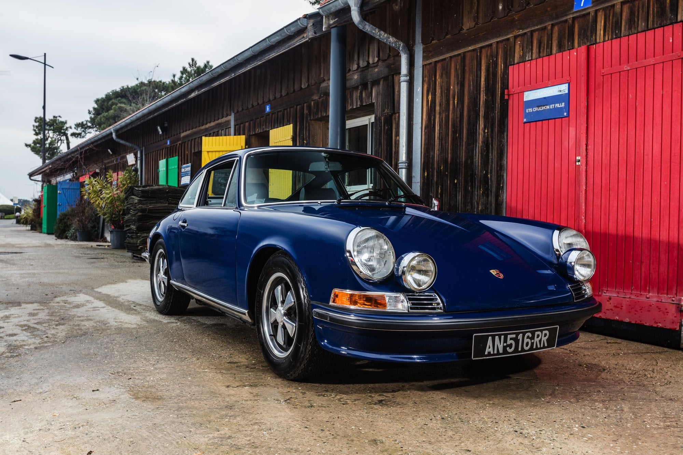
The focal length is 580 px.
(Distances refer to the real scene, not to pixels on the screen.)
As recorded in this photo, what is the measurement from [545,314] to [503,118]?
3466mm

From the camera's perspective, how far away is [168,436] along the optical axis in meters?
2.48

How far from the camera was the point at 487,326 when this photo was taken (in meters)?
2.82

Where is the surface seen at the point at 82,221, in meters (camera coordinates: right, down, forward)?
(-8.10, -0.20, 18.12)

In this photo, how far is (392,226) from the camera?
3.18 m

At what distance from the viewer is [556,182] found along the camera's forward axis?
545 centimetres

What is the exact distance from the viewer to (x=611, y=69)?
16.3 feet

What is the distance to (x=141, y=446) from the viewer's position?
2.37 metres

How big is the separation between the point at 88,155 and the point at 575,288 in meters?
25.1

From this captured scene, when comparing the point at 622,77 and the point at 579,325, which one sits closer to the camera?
the point at 579,325

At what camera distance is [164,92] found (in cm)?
4575

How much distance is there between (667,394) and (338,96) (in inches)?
231

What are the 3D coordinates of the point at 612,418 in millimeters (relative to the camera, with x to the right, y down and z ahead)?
(1291, 908, 2756)

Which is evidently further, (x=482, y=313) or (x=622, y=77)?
(x=622, y=77)

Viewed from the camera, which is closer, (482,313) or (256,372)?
(482,313)

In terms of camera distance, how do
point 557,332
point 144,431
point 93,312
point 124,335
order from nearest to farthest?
point 144,431 → point 557,332 → point 124,335 → point 93,312

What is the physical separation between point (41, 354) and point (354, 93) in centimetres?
578

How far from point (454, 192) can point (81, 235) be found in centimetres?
1478

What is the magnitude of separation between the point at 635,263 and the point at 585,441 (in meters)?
2.77

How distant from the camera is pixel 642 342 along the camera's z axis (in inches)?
183

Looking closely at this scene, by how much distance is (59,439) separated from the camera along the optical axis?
2.44m

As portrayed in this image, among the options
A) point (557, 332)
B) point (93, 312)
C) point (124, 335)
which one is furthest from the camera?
point (93, 312)

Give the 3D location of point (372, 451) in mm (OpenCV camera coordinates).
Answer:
(124, 901, 2334)
